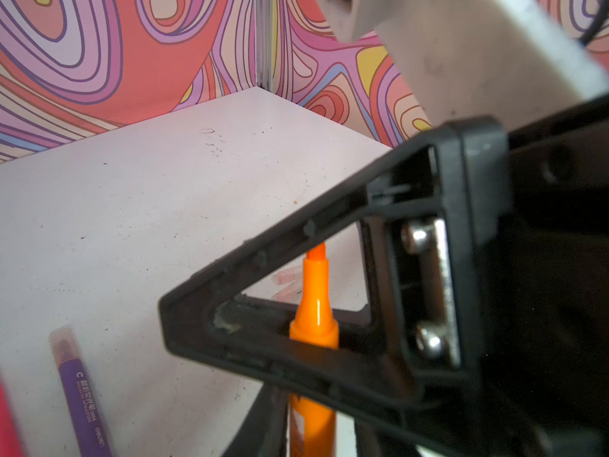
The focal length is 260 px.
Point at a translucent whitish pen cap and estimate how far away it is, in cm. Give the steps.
Position in the image: (65, 349)
Endpoints: (57, 329), (69, 360)
Span in the image = √((69 - 57)² + (360 - 329)²) = 33 px
Real span ≈ 3.2 cm
Depth = focal length · real span / span in the image = 260 · 3.2 / 33 = 25.2 cm
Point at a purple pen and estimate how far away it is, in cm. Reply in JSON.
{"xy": [75, 381], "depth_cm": 21.9}
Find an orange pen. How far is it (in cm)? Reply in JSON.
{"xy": [308, 321], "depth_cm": 7.3}
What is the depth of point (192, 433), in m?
0.215
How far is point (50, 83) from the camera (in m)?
0.432
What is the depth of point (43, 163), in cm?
41.0
